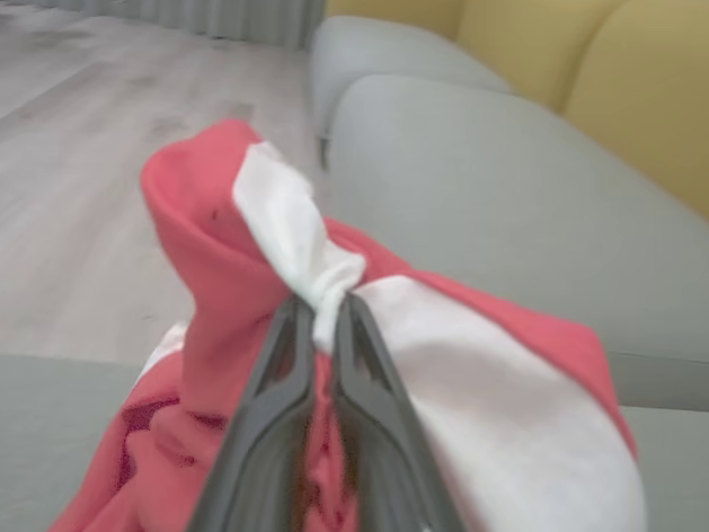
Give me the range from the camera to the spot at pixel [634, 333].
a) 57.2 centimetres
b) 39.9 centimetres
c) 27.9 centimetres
a

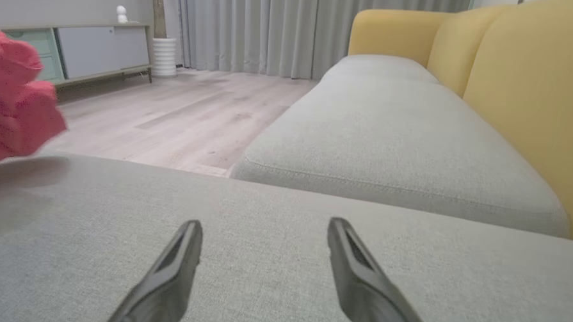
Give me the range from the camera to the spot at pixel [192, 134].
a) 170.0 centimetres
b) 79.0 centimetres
a

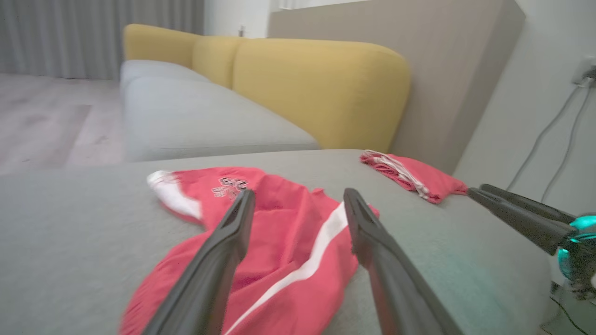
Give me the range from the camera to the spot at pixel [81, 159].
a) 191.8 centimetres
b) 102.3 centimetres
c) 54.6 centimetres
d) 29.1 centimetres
b

